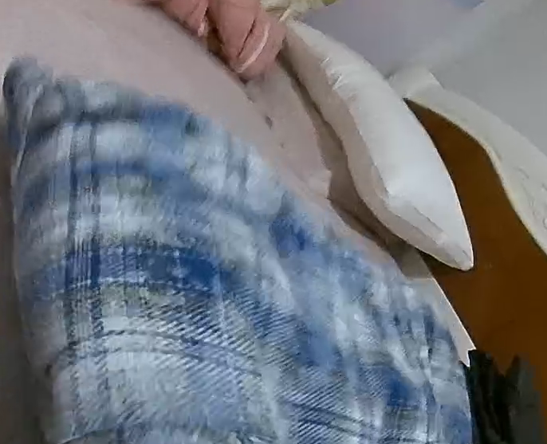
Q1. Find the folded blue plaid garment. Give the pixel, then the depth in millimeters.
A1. (185, 296), 121 mm

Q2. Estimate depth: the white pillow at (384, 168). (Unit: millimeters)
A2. That's 883 mm.

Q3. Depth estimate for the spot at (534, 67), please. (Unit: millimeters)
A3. Close to 1379 mm.

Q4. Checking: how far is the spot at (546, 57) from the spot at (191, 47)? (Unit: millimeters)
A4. Close to 1141 mm.

